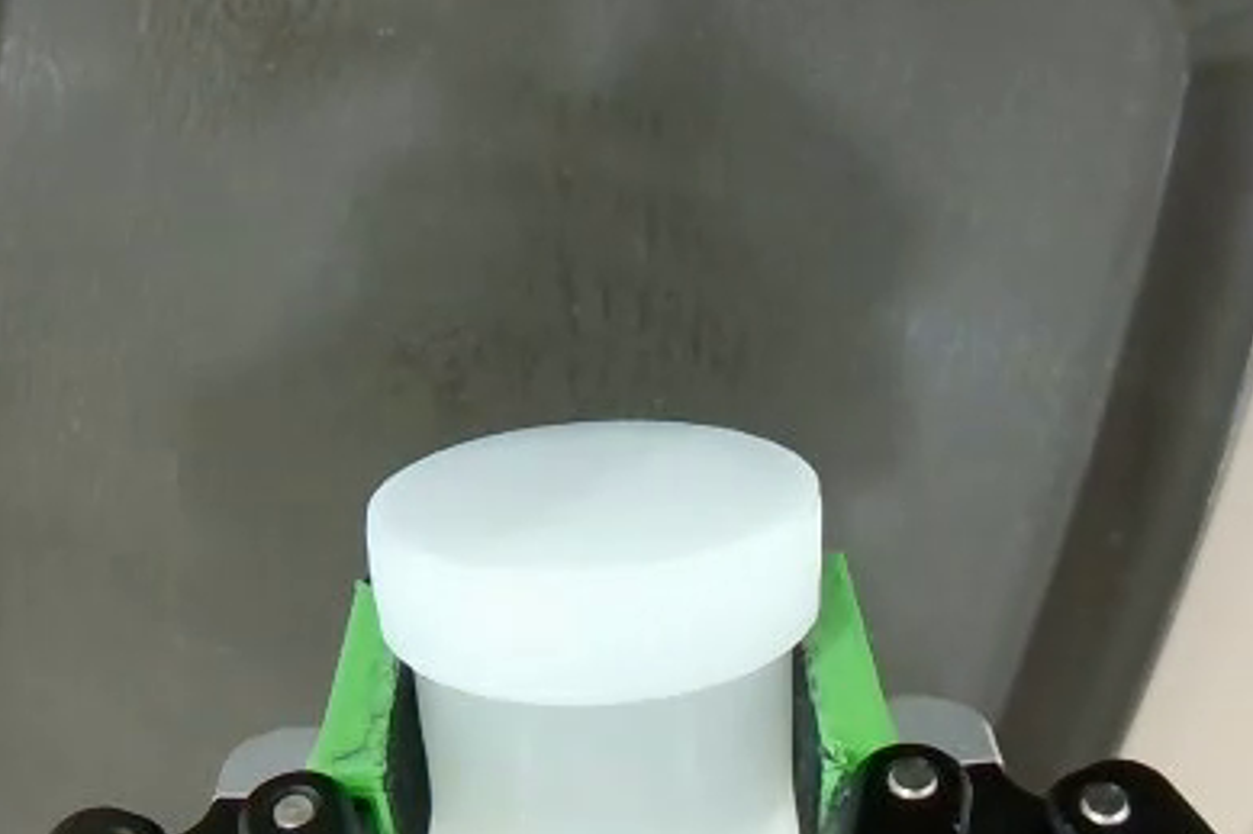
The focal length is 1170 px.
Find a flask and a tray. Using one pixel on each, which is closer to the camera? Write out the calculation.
Flask: at (591, 545), depth ≈ 12.0 cm
Tray: at (529, 123), depth ≈ 21.5 cm
Depths: 12.0 < 21.5
Closer: flask
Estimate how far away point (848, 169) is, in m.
0.22
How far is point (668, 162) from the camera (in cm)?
21.6
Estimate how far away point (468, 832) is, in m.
0.12
